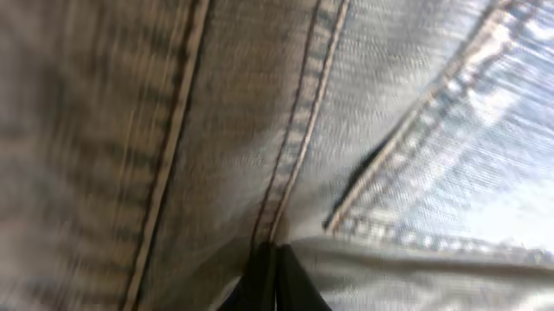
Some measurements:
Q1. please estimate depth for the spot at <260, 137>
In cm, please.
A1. Approximately 8.2 centimeters.

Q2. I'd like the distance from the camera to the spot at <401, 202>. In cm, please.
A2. Approximately 9.8 centimeters.

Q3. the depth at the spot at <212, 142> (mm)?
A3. Close to 80 millimeters.

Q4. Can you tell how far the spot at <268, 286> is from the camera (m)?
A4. That's 0.067 meters.

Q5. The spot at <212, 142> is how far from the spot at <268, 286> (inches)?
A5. Approximately 1.6 inches.

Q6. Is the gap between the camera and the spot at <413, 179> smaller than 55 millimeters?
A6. no

